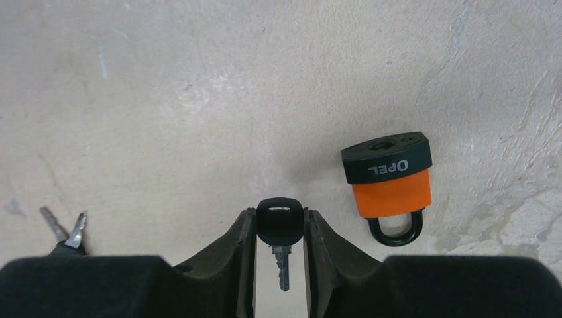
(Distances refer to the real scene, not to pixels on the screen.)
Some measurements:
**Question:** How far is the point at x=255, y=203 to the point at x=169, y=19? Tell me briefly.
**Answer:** Around 0.123 metres, point to point.

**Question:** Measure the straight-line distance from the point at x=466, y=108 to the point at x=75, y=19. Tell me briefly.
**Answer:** Roughly 0.233 metres.

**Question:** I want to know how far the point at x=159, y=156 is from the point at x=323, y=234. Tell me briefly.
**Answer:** It comes to 0.137 metres.

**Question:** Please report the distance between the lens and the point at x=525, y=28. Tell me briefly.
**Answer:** It's roughly 0.142 metres from the lens.

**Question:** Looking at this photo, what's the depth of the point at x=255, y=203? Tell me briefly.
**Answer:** That's 0.197 metres.

